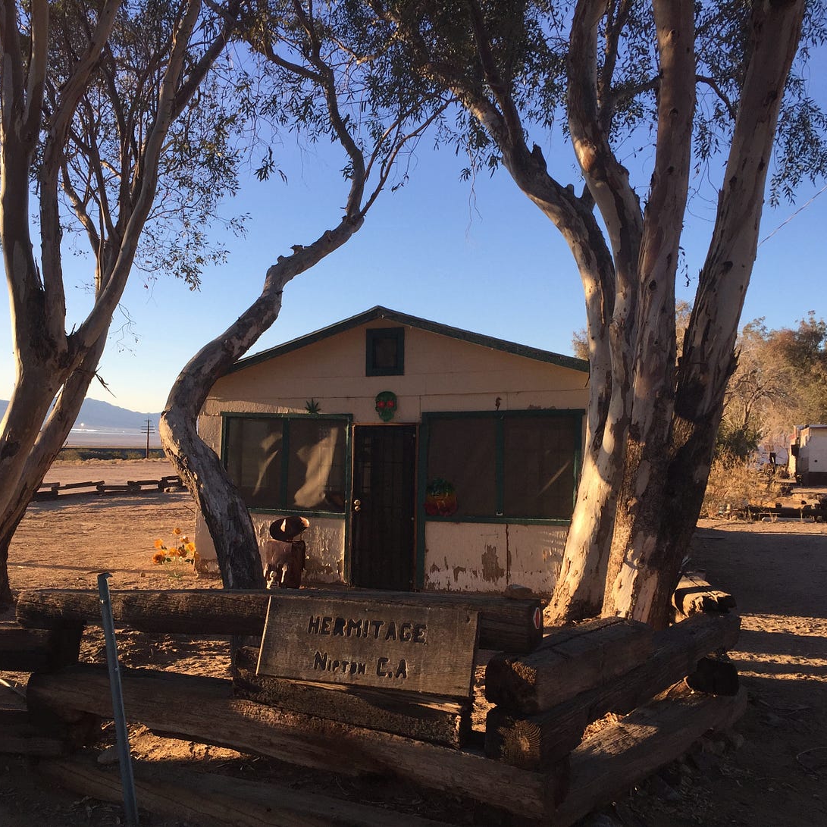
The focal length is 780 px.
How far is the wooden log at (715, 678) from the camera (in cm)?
519.5
